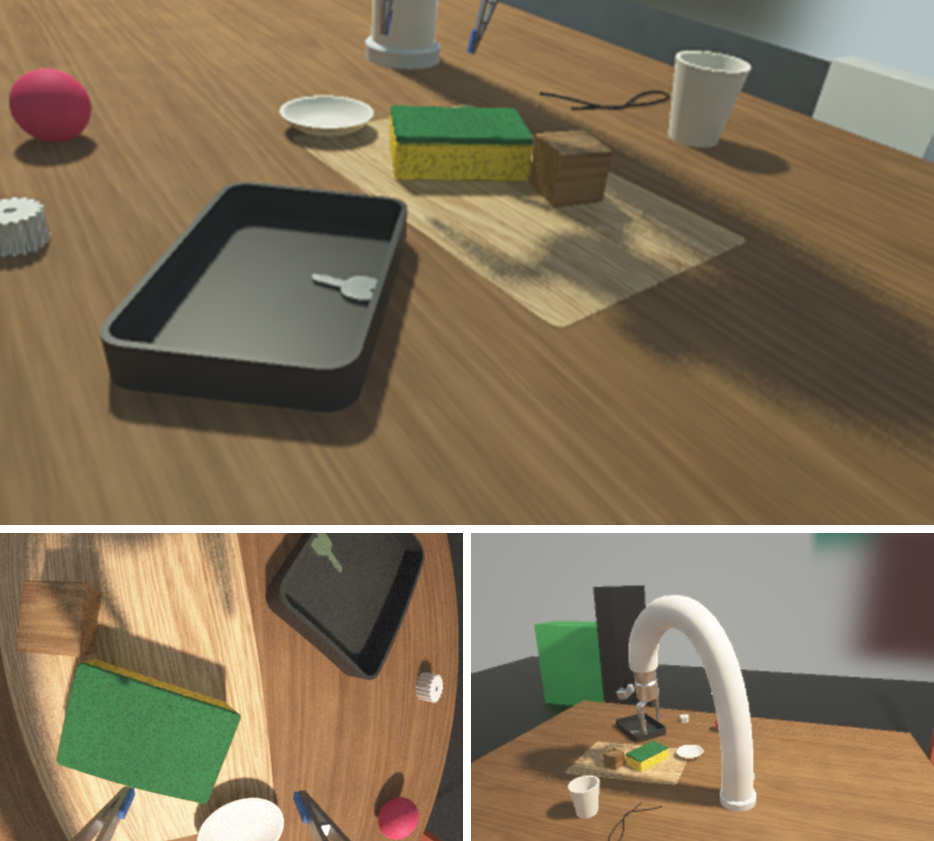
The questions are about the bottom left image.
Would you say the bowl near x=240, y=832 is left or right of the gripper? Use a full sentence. To line up with the bowl near x=240, y=832, the gripper must shift right.
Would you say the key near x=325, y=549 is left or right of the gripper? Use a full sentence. To line up with the key near x=325, y=549, the gripper must shift right.
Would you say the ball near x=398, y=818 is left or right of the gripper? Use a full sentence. To line up with the ball near x=398, y=818, the gripper must shift right.
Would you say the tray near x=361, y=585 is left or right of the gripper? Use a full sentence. To line up with the tray near x=361, y=585, the gripper must shift right.
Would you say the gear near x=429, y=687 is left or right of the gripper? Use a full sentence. To line up with the gear near x=429, y=687, the gripper must shift right.
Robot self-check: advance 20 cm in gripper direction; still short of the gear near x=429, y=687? no
